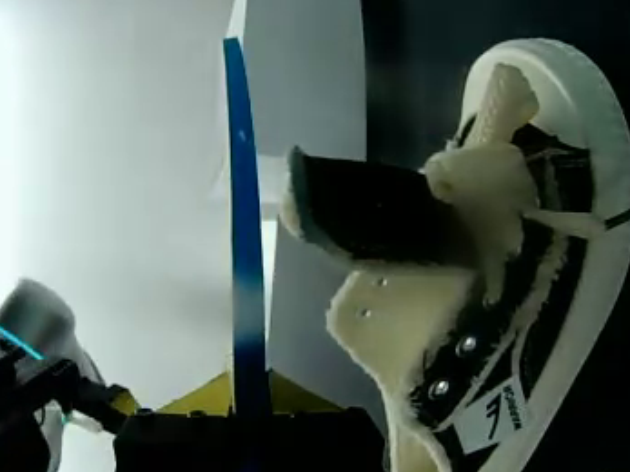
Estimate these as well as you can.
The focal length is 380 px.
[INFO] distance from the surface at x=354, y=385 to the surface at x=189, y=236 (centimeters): 133
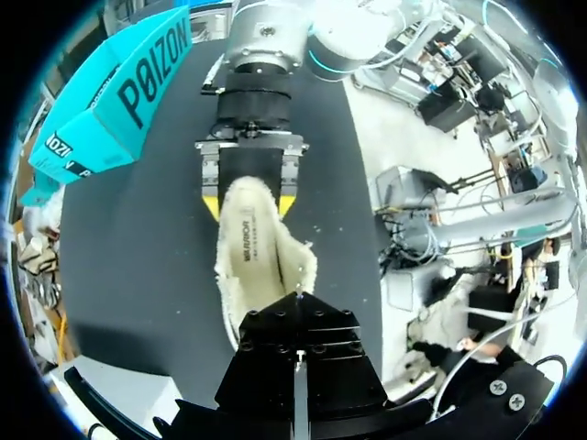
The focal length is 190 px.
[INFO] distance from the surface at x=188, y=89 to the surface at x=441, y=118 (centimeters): 218
